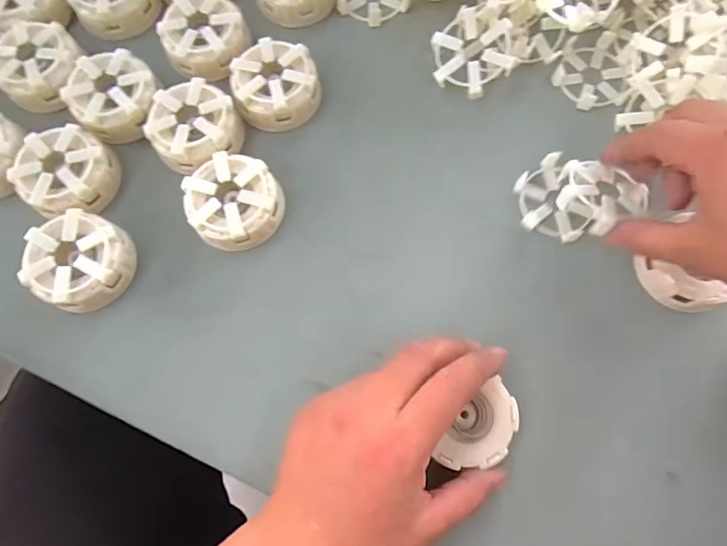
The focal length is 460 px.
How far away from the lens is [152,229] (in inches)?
12.65

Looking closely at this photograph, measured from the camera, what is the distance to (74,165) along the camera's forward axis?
0.304 meters

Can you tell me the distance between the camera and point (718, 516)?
275mm

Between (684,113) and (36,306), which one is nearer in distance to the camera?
(684,113)

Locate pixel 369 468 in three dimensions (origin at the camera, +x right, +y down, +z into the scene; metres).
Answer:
(0.003, 0.093, 0.217)

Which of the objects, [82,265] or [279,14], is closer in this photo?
[82,265]

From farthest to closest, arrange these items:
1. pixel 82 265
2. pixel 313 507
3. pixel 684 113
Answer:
pixel 82 265 > pixel 684 113 > pixel 313 507

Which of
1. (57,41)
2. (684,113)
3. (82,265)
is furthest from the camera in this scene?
(57,41)

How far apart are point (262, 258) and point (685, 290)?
0.907 feet

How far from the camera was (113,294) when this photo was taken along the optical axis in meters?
0.300

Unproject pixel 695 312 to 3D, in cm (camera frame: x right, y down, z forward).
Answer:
(21.3, 2.5, 29.2)

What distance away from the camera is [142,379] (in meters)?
0.300

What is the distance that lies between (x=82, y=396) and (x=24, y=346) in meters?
0.051

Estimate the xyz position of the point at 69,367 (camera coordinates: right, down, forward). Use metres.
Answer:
(-0.190, 0.061, 0.296)

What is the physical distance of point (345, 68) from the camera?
1.157ft

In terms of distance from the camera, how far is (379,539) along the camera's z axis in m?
0.217

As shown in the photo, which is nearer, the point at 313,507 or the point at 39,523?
the point at 313,507

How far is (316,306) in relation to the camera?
0.310 meters

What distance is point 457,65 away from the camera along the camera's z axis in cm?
32.5

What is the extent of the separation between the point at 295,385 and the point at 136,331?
0.115 m

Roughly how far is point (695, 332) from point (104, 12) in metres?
0.461

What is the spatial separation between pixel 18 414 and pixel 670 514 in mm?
428

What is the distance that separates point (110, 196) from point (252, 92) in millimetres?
123
